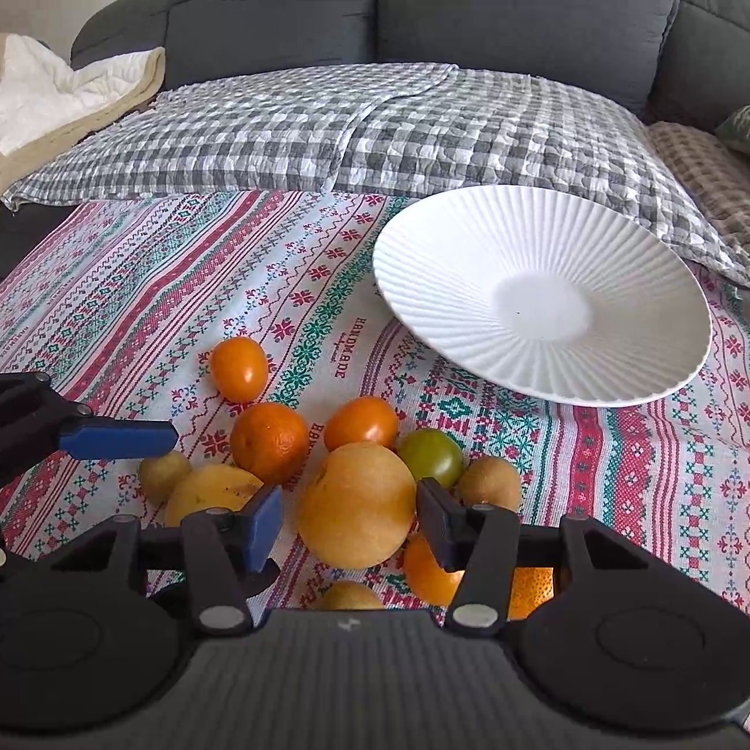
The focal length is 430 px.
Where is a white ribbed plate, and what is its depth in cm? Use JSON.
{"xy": [545, 292], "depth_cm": 25.9}
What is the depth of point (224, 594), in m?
0.063
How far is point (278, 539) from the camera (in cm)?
18.3
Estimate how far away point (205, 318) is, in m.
0.277
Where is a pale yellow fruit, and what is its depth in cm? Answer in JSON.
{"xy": [214, 485], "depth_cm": 16.5}
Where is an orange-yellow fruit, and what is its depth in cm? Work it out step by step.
Pixel: (269, 438)
Opposite edges: (236, 420), (304, 461)
Apparent size = sqrt((304 - 236)**2 + (461 - 420)**2) = 79 px
Real size ~ 3.7 cm
Depth = focal length * real size / apparent size = 430 * 3.7 / 79 = 20.1 cm
